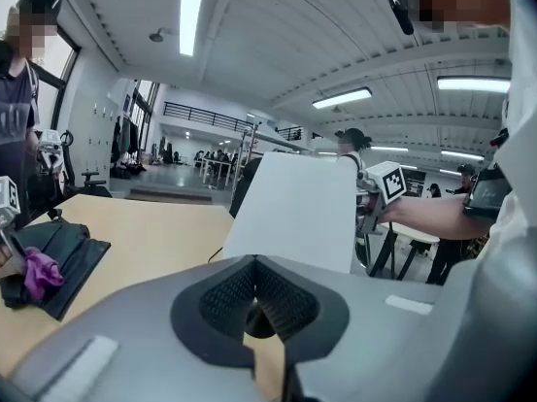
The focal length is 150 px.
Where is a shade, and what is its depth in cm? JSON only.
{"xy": [297, 208], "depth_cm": 17.8}
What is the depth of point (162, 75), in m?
2.531
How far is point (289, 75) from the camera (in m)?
2.363
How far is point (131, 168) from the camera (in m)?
3.208
